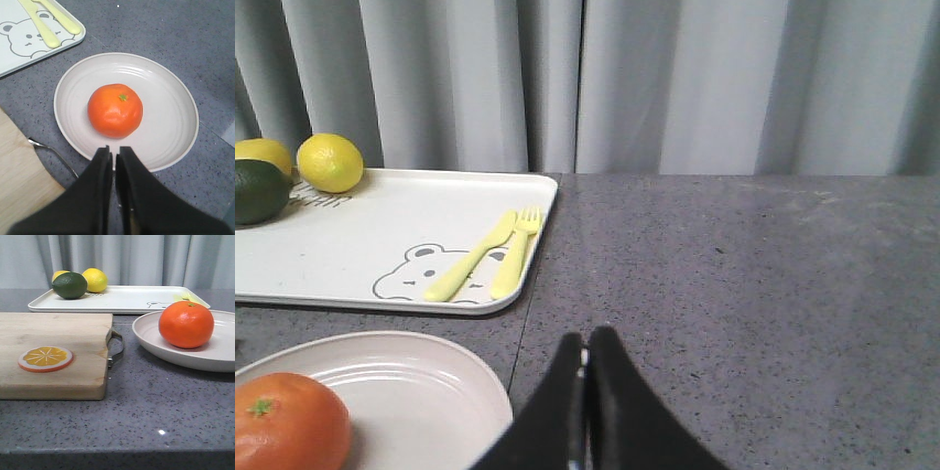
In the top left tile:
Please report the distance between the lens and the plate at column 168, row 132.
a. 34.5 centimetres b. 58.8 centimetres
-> a
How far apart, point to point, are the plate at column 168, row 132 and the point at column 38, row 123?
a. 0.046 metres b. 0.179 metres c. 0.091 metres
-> b
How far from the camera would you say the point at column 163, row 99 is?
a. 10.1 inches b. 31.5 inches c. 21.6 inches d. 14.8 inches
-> d
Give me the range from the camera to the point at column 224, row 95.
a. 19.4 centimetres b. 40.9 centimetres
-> b
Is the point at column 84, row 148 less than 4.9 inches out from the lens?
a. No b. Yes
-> a
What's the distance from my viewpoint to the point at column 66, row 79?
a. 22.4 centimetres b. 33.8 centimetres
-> b
